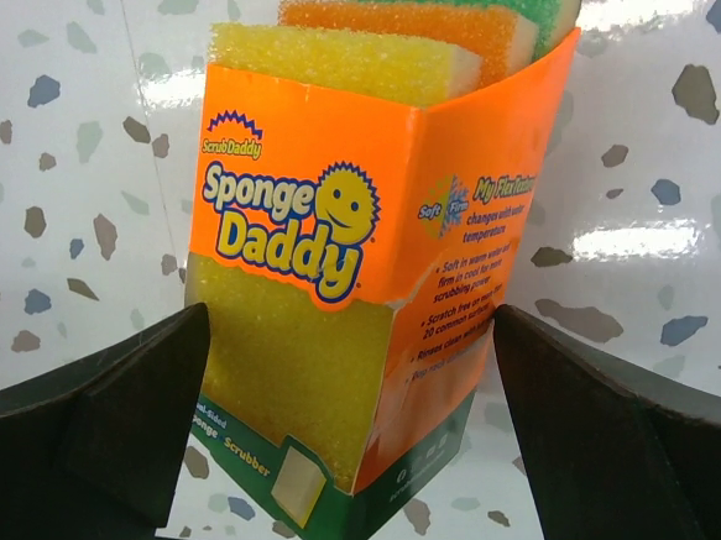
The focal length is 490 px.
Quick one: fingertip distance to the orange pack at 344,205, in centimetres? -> 5.2 cm
